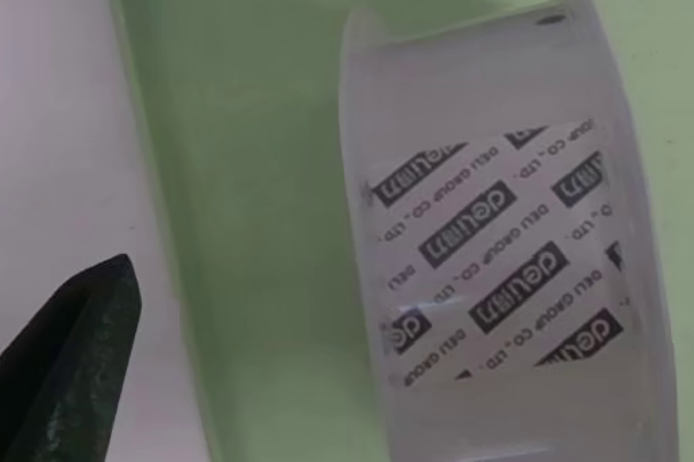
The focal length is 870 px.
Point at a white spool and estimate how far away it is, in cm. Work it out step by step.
Location: (512, 318)
Endpoints: (364, 322), (661, 274)
Span in pixels = sqrt((661 - 364)**2 + (322 - 274)**2) = 301 px
Real span ~ 3.7 cm
Distance from the camera = focal length * real span / span in pixels = 870 * 3.7 / 301 = 10.7 cm
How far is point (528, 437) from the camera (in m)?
0.112
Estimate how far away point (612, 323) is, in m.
0.106
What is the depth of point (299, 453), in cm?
21.9
